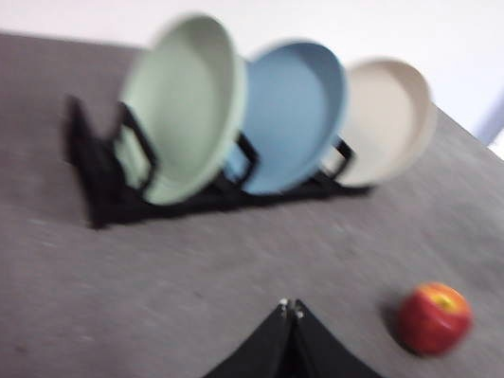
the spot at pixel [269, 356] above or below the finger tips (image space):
below
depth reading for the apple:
418 mm
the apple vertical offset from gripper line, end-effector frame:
156 mm down
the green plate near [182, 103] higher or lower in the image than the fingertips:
higher
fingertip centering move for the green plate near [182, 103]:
119 mm to the left, then 34 mm up
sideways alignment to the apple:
138 mm to the right
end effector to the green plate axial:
376 mm
